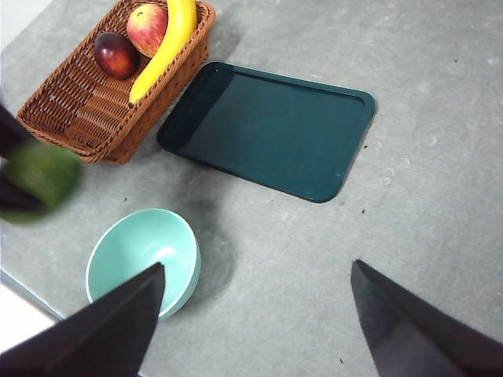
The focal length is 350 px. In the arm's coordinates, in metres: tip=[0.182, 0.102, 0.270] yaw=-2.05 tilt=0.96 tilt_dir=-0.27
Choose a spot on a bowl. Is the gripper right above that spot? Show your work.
Bowl: at (142, 251)
Spot straight below the gripper: (330, 358)
Offset right in the image ≈ -0.206 m
Offset up in the image ≈ 0.117 m
Image right, in the arm's axes = (cos(yaw), sin(yaw)) = (cos(-2.05), sin(-2.05)) = (-0.461, -0.887)
Image up, in the arm's axes = (-sin(yaw), cos(yaw)) = (0.887, -0.461)
Move = offset right * image right + offset up * image up = -0.206 * (-0.461, -0.887) + 0.117 * (0.887, -0.461) = (0.199, 0.129) m
Target = tip + move = (0.182, 0.102) + (0.199, 0.129) = (0.381, 0.231) m
Length of the move = sqrt(0.199^2 + 0.129^2) = 0.237 m
Lined up (within 0.02 m)? 0.237 >= 0.02, so no
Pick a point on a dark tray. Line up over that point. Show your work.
Dark tray: at (267, 129)
Spot straight below the gripper: (330, 358)
Offset right in the image ≈ -0.053 m
Offset up in the image ≈ 0.270 m
Image right, in the arm's axes = (cos(yaw), sin(yaw)) = (cos(-2.05), sin(-2.05)) = (-0.461, -0.887)
Image up, in the arm's axes = (-sin(yaw), cos(yaw)) = (0.887, -0.461)
Move = offset right * image right + offset up * image up = -0.053 * (-0.461, -0.887) + 0.270 * (0.887, -0.461) = (0.264, -0.077) m
Target = tip + move = (0.182, 0.102) + (0.264, -0.077) = (0.446, 0.025) m
Length of the move = sqrt(0.264^2 + (-0.077)^2) = 0.275 m
Lined up already (within 0.02 m)? 0.275 >= 0.02, so no
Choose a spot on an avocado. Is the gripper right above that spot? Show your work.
Avocado: at (39, 177)
Spot straight below the gripper: (330, 358)
Offset right in the image ≈ -0.152 m
Offset up in the image ≈ 0.083 m
Image right, in the arm's axes = (cos(yaw), sin(yaw)) = (cos(-2.05), sin(-2.05)) = (-0.461, -0.887)
Image up, in the arm's axes = (-sin(yaw), cos(yaw)) = (0.887, -0.461)
Move = offset right * image right + offset up * image up = -0.152 * (-0.461, -0.887) + 0.083 * (0.887, -0.461) = (0.144, 0.097) m
Target = tip + move = (0.182, 0.102) + (0.144, 0.097) = (0.326, 0.199) m
Length of the move = sqrt(0.144^2 + 0.097^2) = 0.174 m
Lined up (within 0.02 m)? 0.174 >= 0.02, so no
